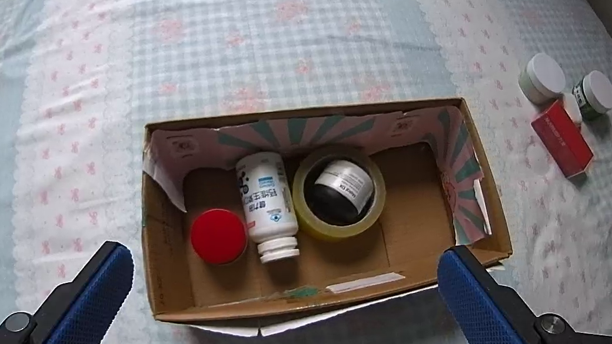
how long the white jar located at (262, 174) is?
Answer: 4.2 inches
Does the white jar located at (262, 174) measure less than 3 inches from side to side? Answer yes or no.
Answer: Yes
depth of the white lid located at (546, 74)
Answer: 16.9 inches
Depth to the bedspread located at (26, 74), please.
Answer: 17.4 inches
